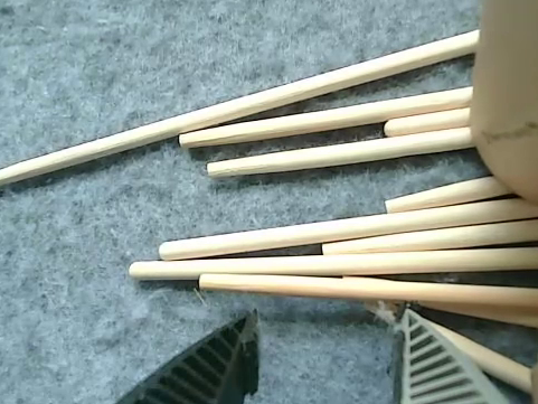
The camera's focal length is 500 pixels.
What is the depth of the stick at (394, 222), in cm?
13.6
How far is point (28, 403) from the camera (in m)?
0.157
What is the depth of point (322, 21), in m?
0.153
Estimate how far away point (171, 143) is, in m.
0.159
